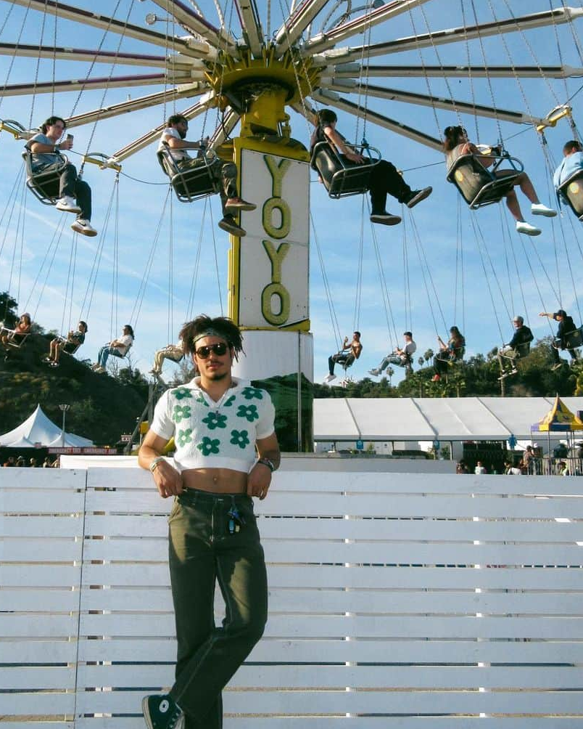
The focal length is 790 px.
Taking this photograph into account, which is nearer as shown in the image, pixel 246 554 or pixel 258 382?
pixel 246 554

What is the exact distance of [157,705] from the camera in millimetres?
3651

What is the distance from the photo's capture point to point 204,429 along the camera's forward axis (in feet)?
12.9

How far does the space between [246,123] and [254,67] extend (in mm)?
1084

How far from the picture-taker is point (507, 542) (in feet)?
14.4

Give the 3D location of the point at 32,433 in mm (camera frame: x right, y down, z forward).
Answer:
(-10650, 2848, 32232)

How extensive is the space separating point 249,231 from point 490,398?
91.7 feet

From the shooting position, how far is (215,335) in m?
4.19

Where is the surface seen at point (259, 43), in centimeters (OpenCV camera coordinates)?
(-62, -615, 1484)

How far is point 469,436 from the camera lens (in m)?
33.7

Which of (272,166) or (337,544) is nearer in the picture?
(337,544)

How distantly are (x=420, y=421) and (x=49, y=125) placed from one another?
26.9 metres

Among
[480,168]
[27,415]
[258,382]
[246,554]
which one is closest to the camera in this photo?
[246,554]

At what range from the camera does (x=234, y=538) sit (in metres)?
3.78

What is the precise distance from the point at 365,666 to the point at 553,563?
1172 millimetres

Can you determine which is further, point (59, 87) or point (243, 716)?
point (59, 87)

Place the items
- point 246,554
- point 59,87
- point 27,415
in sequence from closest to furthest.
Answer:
point 246,554
point 59,87
point 27,415

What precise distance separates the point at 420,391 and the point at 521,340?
5643cm

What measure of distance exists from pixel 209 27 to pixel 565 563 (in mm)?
12712

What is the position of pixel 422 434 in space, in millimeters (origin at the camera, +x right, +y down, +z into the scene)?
(5496, 2926, 33719)

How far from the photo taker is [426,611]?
4270mm

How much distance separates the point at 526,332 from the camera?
15.2m

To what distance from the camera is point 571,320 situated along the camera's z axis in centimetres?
1468
